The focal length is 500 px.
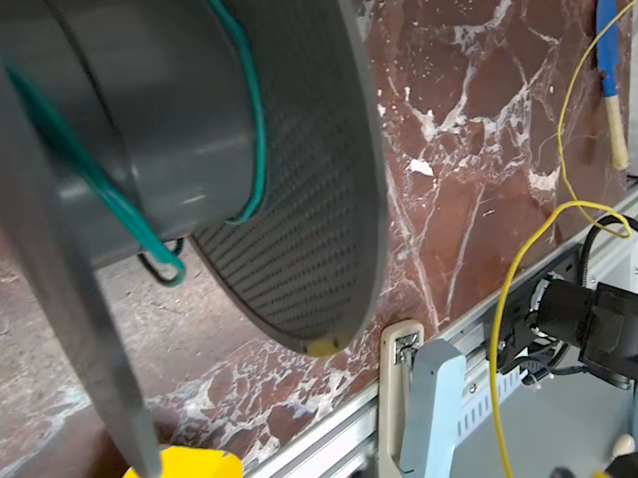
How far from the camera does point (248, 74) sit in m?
0.15

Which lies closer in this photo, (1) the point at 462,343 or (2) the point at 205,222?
(2) the point at 205,222

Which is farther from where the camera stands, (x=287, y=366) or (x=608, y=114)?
(x=608, y=114)

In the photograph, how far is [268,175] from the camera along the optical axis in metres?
0.16

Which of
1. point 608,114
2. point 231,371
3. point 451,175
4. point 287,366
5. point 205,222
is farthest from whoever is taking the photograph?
point 608,114

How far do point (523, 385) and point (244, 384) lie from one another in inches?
13.93

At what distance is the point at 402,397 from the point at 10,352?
0.26m

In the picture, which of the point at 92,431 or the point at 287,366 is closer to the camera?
the point at 92,431

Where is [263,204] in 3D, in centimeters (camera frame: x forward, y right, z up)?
(17.3, -1.6, 1.1)

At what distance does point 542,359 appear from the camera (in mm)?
542

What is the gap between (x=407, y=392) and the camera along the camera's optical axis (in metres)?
0.41

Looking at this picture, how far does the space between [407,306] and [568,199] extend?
0.878 ft

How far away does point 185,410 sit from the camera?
0.34m

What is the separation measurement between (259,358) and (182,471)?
7.1 cm

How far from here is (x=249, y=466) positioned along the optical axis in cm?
37.6

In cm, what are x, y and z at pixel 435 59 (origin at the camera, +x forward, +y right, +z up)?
(38.7, 9.3, 13.6)

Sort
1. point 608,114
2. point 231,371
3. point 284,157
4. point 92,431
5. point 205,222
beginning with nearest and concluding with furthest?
point 284,157 → point 205,222 → point 92,431 → point 231,371 → point 608,114

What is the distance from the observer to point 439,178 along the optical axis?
417 mm

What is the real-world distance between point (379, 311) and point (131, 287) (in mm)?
181

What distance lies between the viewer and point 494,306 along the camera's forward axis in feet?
1.64

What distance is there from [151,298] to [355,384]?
0.17 metres

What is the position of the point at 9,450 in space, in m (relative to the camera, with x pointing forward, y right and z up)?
(0.298, -0.140, -0.094)

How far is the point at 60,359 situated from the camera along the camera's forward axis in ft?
0.98
